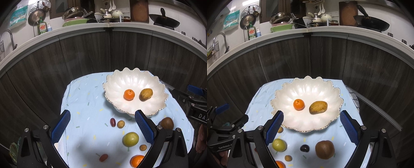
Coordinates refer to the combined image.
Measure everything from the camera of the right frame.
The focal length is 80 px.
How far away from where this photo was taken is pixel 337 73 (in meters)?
0.529

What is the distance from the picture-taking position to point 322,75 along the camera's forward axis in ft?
2.241

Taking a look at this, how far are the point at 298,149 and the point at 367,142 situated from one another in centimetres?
23.7

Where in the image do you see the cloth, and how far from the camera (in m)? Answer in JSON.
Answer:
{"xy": [261, 103], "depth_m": 0.357}

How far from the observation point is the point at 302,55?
66.0cm

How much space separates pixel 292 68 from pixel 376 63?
24.58 inches

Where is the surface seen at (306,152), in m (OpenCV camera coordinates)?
(-0.018, 0.203, 0.194)

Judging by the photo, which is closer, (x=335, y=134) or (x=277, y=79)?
(x=335, y=134)

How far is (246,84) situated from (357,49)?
77.5cm

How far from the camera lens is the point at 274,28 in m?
0.589

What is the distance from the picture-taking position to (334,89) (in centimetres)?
33.6

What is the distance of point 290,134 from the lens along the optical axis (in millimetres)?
248

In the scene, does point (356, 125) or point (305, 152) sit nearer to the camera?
point (356, 125)

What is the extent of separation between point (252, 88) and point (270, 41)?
390mm

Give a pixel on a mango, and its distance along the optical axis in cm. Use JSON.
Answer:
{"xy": [318, 107], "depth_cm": 29.4}

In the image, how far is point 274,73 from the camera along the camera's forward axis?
58.8 centimetres

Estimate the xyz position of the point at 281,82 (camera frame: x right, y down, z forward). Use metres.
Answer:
(-0.196, -0.041, 0.495)

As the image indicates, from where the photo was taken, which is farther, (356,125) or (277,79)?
(277,79)

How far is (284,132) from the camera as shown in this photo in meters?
0.253
